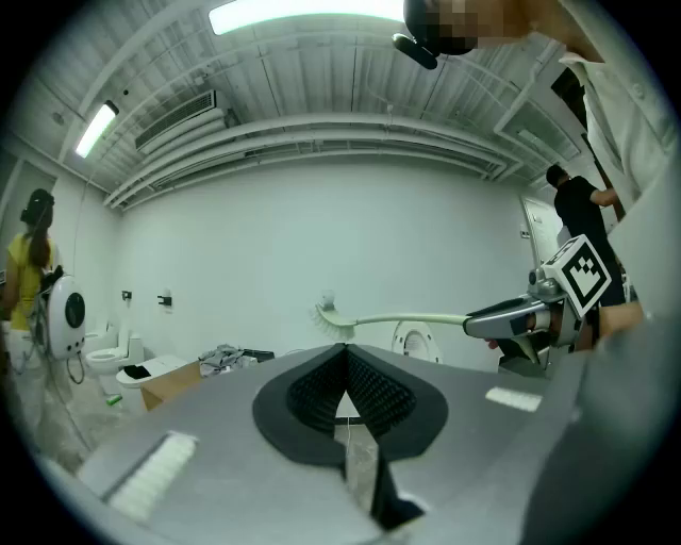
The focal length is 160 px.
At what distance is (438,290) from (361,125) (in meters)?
1.587

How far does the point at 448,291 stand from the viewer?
123.9 cm

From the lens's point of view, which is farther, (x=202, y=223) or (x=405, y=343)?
(x=202, y=223)

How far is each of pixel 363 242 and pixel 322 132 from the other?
1029 millimetres

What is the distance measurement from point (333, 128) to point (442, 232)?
53.23 inches

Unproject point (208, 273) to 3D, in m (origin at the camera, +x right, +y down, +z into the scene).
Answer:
(-1.267, 0.033, 1.250)

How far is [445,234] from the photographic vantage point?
1318 mm

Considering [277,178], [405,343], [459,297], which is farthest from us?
[277,178]

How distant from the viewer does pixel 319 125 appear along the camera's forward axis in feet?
3.631

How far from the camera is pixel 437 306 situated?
1.219 meters

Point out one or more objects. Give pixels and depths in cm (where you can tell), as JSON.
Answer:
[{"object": "brush", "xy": [332, 316]}, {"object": "toilet lid", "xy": [418, 342], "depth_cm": 109.2}]

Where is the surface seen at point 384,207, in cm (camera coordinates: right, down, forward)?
(36.9, -55.5, 134.7)

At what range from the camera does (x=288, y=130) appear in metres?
1.115

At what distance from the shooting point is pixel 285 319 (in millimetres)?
1199

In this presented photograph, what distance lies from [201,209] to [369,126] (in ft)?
6.204

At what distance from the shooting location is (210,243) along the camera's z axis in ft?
4.249

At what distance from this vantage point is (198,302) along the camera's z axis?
1205 millimetres

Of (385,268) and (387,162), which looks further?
(387,162)
